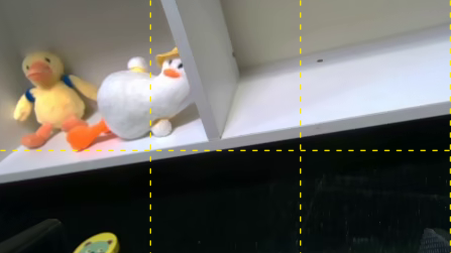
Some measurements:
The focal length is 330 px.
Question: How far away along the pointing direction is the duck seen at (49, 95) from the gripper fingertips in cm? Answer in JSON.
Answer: {"result_cm": 33.9}

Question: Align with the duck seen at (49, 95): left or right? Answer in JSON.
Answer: {"result": "left"}

